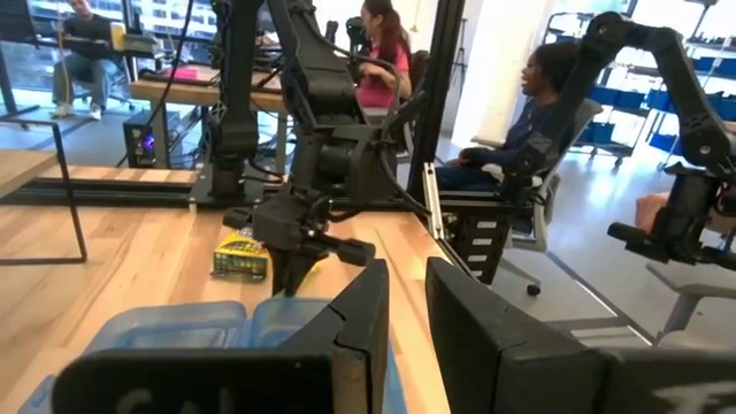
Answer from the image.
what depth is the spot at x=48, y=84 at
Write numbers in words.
eleven feet
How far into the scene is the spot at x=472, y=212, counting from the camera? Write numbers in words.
three feet
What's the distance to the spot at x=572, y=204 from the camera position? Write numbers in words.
twelve feet
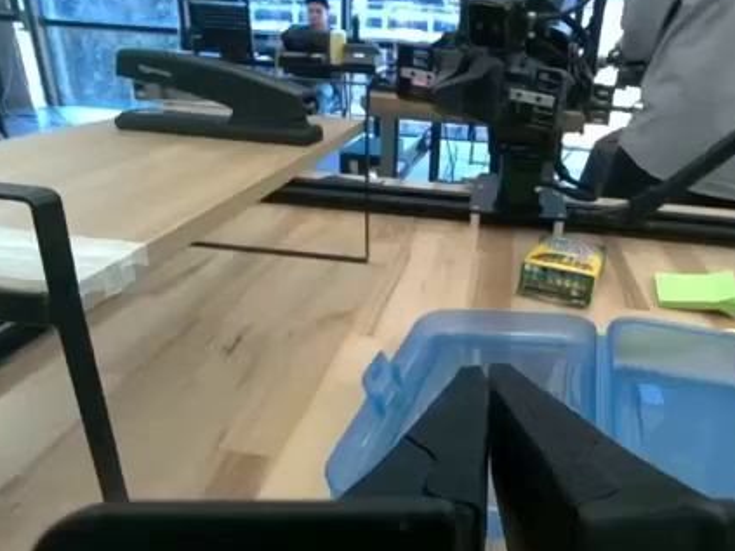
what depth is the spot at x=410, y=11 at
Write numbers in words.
twelve feet
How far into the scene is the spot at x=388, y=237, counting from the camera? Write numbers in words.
two feet
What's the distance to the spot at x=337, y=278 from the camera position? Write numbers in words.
two feet
